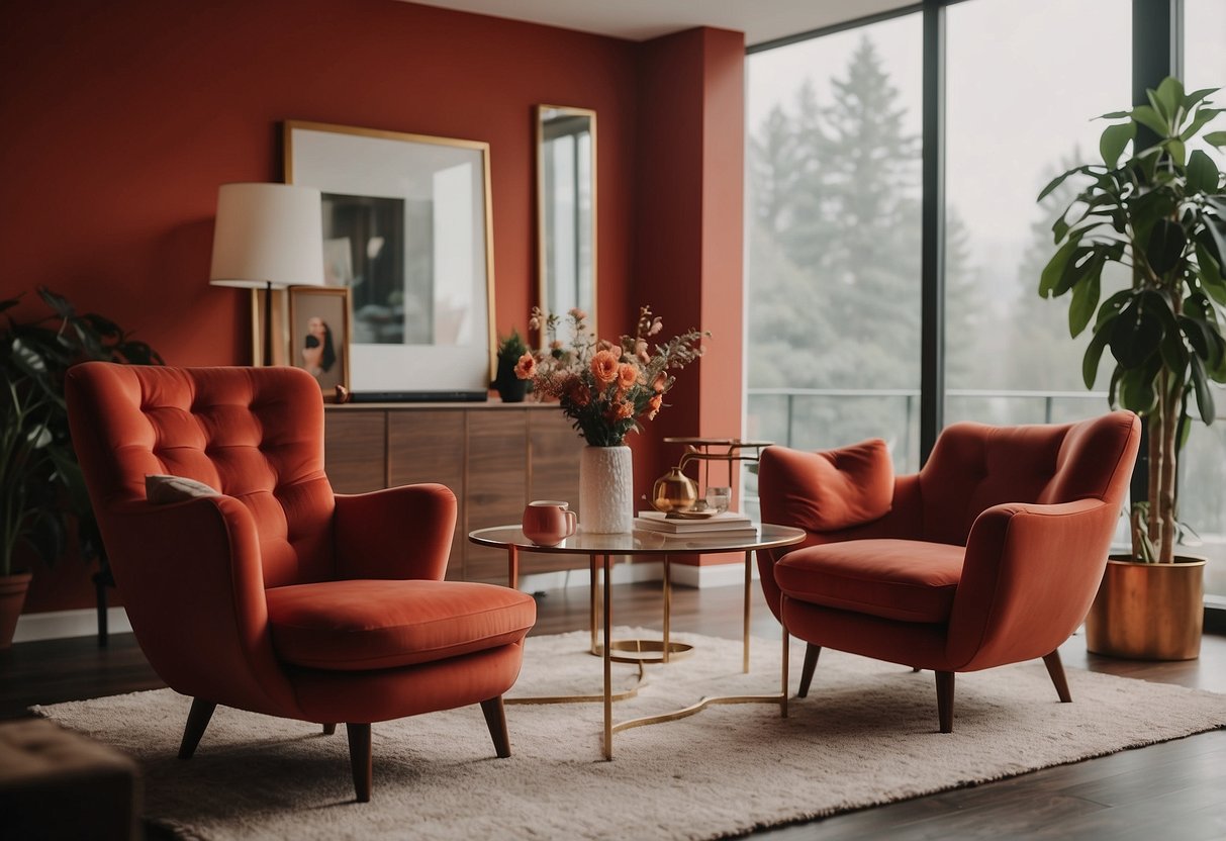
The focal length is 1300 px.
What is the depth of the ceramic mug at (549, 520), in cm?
327.1
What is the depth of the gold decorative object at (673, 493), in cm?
352.9
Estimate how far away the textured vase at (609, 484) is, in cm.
347.7
